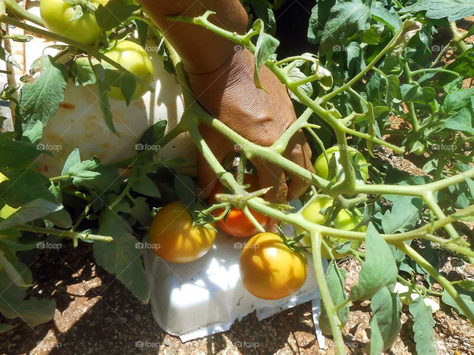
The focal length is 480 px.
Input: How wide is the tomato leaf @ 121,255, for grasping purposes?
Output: 4.0 cm.
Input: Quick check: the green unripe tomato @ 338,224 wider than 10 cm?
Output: No.
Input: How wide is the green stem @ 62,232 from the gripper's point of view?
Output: 0.4 cm.
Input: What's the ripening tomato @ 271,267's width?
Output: 6.6 cm.
